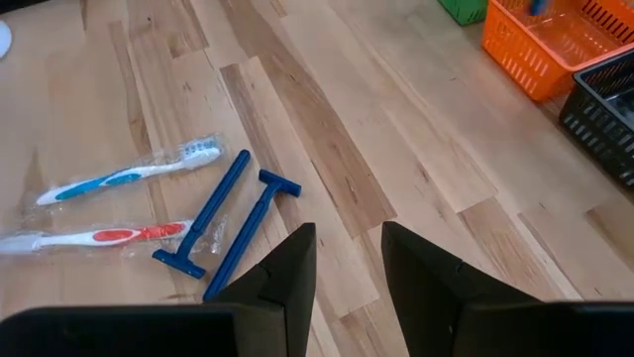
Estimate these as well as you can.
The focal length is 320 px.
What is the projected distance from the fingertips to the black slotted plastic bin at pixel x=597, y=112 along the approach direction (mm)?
It's 159 mm.
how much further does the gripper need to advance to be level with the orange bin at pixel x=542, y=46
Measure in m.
0.197 m or so.
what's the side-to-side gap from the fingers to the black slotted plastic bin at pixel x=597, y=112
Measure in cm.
Around 20.7 cm to the right.
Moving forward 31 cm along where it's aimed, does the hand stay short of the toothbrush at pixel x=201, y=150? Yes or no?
no
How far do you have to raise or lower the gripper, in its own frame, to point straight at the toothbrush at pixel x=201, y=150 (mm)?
The gripper's vertical error to the toothbrush at pixel x=201, y=150, expressed in its own frame, is 22 mm down.
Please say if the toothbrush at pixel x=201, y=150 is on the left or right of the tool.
Left, that's it.
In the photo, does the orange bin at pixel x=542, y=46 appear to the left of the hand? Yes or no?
no
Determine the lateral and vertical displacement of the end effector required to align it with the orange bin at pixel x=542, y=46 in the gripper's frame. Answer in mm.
You'd move 176 mm to the right and 66 mm up.
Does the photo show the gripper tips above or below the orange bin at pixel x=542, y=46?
In the photo, the gripper tips are below the orange bin at pixel x=542, y=46.
